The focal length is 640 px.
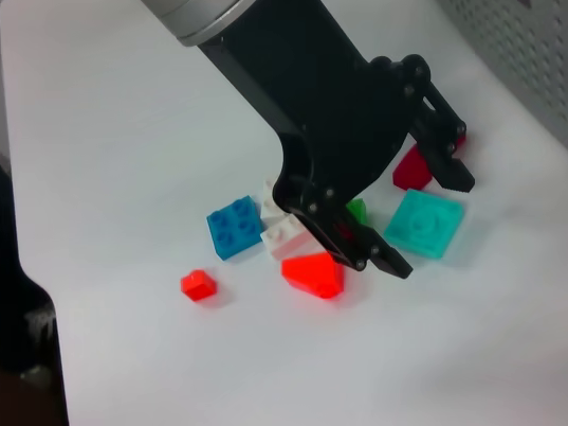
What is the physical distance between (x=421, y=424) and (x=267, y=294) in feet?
0.373

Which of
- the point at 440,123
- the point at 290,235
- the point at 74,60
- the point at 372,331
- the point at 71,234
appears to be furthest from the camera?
the point at 74,60

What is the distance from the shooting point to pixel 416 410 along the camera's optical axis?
30.4 cm

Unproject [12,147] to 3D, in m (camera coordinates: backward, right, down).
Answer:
(-0.548, -0.232, -0.056)

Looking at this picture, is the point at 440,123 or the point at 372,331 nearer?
the point at 440,123

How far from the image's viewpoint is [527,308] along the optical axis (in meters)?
0.307

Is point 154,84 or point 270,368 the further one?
point 154,84

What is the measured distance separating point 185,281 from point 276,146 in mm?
111

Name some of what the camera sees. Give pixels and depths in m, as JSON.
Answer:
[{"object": "teal block", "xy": [421, 224], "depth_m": 0.341}]

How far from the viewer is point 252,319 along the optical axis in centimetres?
36.6

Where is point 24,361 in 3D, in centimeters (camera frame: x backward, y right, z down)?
(-123.4, -49.6, 28.4)

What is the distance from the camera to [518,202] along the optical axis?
33.6 centimetres

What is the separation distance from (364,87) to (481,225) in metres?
0.132

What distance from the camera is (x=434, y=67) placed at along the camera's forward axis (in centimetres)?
40.5

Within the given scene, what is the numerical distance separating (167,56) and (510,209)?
31.3 centimetres

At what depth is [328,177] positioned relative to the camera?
25.0cm

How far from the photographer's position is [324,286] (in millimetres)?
343

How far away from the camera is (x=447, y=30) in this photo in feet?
1.365
